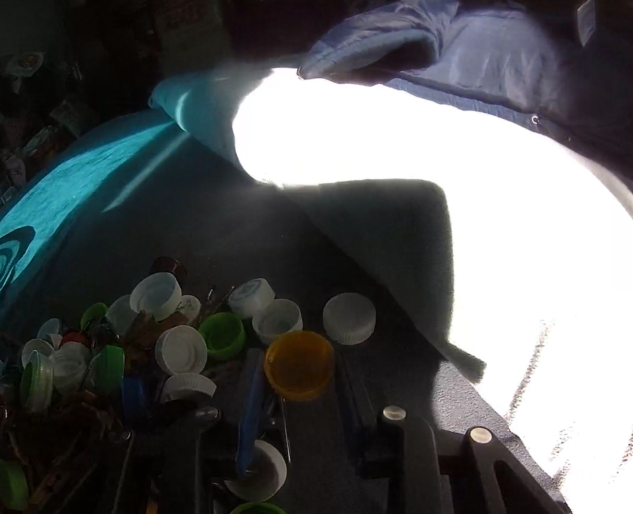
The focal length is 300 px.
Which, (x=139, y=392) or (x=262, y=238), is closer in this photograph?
(x=139, y=392)

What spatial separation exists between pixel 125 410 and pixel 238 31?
1597 mm

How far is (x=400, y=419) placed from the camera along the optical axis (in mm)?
71

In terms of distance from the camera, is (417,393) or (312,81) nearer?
(417,393)

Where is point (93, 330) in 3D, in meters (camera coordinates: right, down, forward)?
(-0.159, 0.050, 0.161)

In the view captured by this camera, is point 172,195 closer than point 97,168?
Yes

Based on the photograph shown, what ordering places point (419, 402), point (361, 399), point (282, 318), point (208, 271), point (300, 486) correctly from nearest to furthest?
point (361, 399) < point (300, 486) < point (419, 402) < point (282, 318) < point (208, 271)

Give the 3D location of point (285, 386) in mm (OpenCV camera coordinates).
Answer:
(-12, 51, 107)

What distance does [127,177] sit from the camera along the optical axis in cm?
41.2

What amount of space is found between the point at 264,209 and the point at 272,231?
0.04 metres

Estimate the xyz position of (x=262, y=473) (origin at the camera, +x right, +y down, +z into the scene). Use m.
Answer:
(-0.022, 0.095, 0.102)

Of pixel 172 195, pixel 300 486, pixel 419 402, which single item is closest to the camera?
pixel 300 486

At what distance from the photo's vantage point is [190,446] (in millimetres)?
56

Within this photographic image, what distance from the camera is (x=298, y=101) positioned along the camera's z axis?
256 millimetres

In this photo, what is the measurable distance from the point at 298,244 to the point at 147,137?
58.7 centimetres

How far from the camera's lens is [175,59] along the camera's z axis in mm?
1174

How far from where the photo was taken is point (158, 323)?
6.14 inches

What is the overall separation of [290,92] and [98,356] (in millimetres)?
285

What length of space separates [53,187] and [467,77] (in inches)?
33.40

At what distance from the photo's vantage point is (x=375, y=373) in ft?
0.50

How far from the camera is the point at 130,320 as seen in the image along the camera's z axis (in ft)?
0.57

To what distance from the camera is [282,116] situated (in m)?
0.26

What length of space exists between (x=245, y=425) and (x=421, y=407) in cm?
10.3
